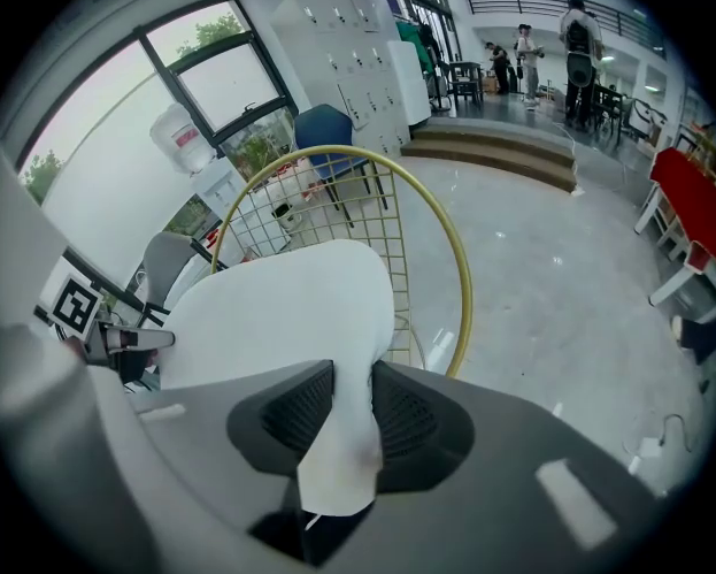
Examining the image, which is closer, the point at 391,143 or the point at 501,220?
the point at 501,220

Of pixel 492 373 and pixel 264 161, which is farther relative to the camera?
pixel 264 161

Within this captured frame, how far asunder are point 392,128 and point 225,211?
5.765ft

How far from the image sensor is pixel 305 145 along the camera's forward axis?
98.6 centimetres

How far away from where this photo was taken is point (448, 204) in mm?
1074

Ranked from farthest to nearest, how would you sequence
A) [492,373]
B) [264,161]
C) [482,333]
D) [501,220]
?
[264,161]
[501,220]
[482,333]
[492,373]

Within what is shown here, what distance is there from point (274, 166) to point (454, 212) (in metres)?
1.14

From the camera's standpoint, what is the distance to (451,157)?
4.408 ft

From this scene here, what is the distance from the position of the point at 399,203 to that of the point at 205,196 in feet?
4.46

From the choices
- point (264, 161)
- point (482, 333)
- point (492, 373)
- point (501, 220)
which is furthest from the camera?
point (264, 161)

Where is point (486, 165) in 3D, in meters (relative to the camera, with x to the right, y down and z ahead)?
(1.179, -1.091, 1.162)

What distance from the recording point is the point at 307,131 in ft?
3.08

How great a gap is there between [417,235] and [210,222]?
1929 millimetres

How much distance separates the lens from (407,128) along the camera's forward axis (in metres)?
1.51

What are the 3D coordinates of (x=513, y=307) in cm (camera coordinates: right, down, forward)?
(69.5, 9.9, 63.2)

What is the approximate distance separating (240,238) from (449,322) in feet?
4.62

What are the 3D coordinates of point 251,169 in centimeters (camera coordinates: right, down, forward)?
(-110.4, -120.5, 140.3)

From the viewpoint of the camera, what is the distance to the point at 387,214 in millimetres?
1208

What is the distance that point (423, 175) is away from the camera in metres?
1.35

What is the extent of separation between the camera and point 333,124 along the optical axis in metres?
0.95

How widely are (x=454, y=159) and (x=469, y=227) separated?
3.323 feet

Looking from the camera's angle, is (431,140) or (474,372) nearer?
(474,372)

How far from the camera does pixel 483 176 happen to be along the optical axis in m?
1.12
